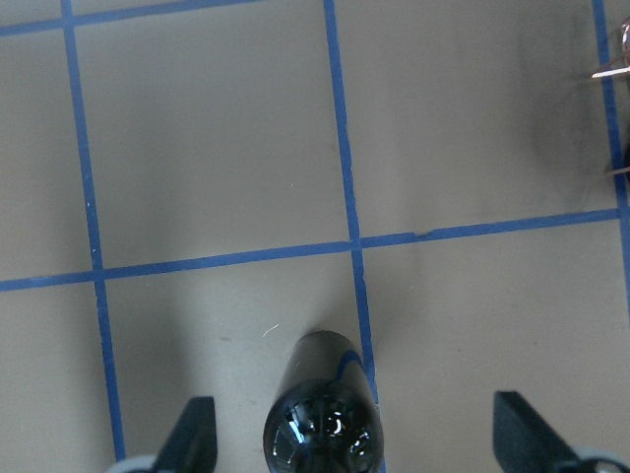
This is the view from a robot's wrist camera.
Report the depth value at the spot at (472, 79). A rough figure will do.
That's 16 inches.

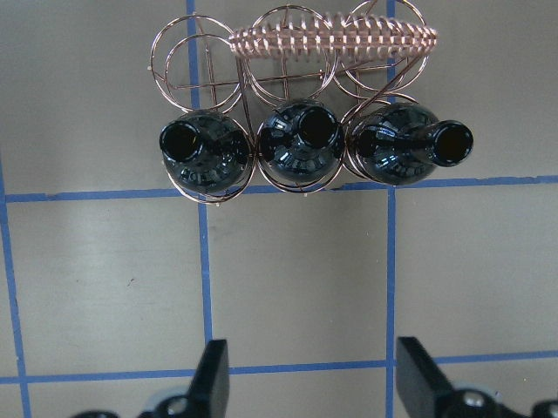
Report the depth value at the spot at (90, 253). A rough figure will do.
That's 20 inches.

